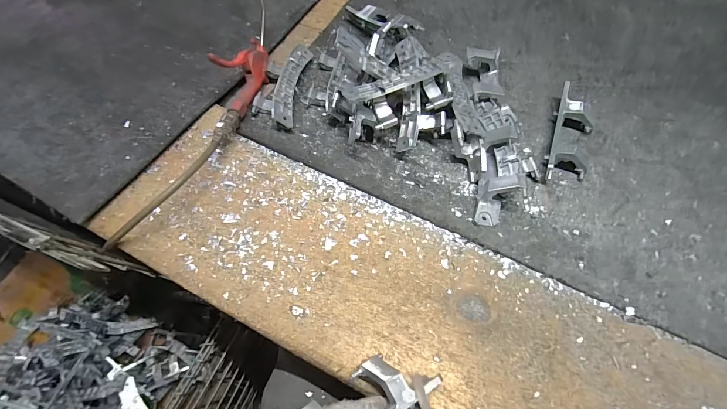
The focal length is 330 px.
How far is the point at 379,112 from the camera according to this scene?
0.431m

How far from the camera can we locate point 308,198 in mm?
424

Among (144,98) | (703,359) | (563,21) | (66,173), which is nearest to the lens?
(703,359)

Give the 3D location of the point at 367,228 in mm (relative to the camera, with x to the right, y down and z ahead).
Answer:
(5, 29, 405)

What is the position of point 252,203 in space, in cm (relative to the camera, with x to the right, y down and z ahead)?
(-13.9, -0.2, 41.9)

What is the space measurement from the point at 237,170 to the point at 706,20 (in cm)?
83.4

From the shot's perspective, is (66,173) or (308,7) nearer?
(66,173)

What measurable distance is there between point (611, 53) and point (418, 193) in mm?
426

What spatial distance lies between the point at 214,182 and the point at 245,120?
102 mm

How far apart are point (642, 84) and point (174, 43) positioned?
2.450 feet

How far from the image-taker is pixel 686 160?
1.499 ft

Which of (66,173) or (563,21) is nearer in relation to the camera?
(66,173)

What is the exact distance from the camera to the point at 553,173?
0.448m

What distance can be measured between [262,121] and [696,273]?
571 mm

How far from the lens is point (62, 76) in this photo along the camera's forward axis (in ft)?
1.614

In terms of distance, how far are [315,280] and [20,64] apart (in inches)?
21.98

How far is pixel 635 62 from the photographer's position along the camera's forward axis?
53.8 cm

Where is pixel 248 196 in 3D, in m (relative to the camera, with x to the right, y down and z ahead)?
(-0.146, -0.011, 0.423)

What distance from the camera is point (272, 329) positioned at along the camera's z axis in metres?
0.350

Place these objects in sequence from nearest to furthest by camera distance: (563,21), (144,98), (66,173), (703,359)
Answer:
(703,359), (66,173), (144,98), (563,21)

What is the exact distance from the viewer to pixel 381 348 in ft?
1.129

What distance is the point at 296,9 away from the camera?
23.34 inches

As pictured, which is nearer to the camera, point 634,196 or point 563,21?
point 634,196
